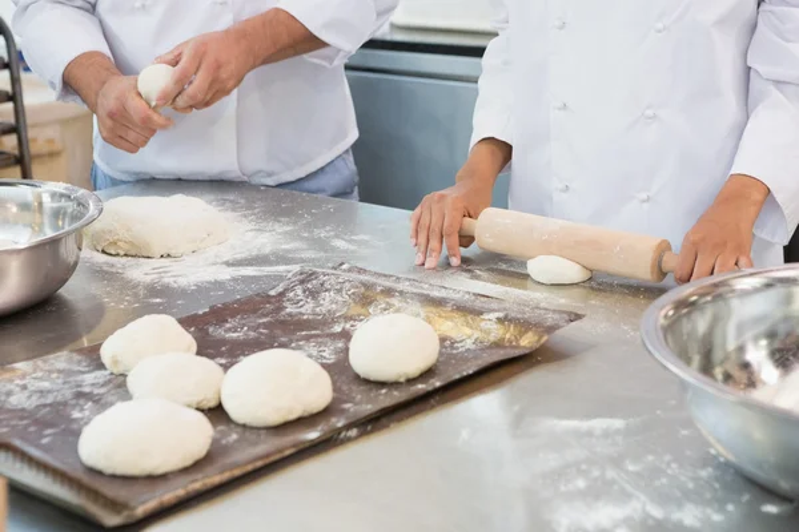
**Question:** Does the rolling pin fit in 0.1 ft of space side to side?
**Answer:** no

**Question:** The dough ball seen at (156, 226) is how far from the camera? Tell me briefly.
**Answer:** It's 8.8 ft away.

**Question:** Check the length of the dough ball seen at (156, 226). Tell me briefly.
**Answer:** It's 0.8 ft long.

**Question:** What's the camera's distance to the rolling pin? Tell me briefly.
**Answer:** Estimated at 8.1 ft.

